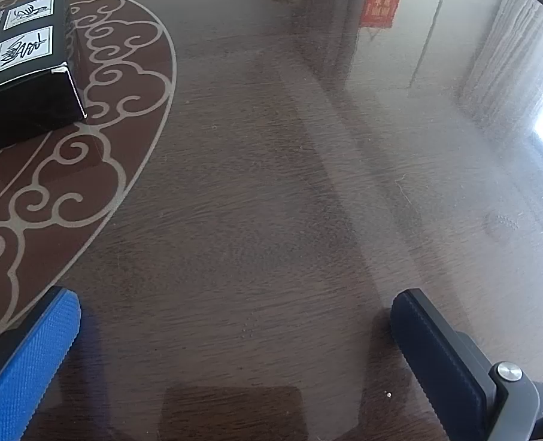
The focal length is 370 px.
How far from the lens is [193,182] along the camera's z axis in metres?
0.138

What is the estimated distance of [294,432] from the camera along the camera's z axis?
9.7cm

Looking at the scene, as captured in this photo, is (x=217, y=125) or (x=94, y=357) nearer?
(x=94, y=357)

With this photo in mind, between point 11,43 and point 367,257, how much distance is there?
0.186 m

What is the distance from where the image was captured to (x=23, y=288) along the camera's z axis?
0.109 metres

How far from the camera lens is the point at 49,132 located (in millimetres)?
145

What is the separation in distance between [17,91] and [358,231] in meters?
0.149

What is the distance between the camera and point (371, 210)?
13.9 cm

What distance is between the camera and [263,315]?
115mm

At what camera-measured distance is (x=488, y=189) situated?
0.151 m

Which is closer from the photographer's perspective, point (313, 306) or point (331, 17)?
point (313, 306)

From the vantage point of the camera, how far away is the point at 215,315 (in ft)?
0.373

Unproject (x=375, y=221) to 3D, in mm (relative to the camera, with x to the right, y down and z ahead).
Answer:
(39, 1, 137)

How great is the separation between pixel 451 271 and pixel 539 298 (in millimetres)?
48

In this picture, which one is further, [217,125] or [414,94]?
[414,94]

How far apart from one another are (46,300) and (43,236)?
3.9cm

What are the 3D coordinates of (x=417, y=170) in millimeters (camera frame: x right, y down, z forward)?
(65, -21, 152)

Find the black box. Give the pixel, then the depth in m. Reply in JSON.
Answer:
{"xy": [20, 76], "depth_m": 0.117}
